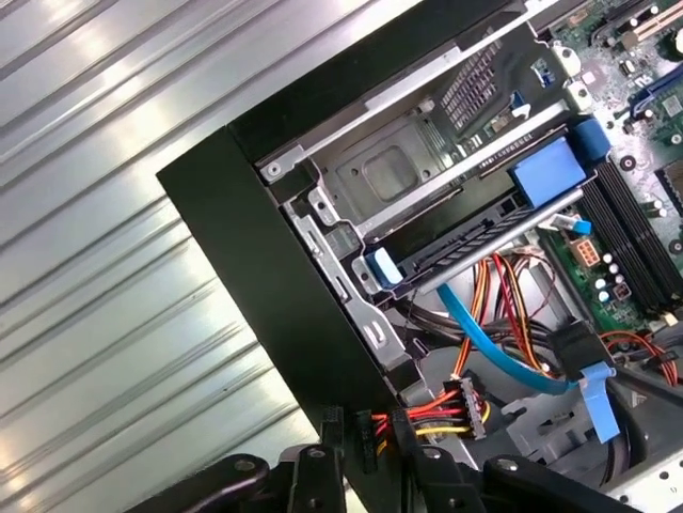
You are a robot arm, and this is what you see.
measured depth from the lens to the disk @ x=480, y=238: 19.3 centimeters.
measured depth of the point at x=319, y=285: 17.0 centimeters.
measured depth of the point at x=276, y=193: 17.3 centimeters.
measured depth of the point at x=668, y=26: 31.5 centimeters.
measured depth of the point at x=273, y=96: 16.7 centimeters.
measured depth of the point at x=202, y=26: 33.7 centimeters.
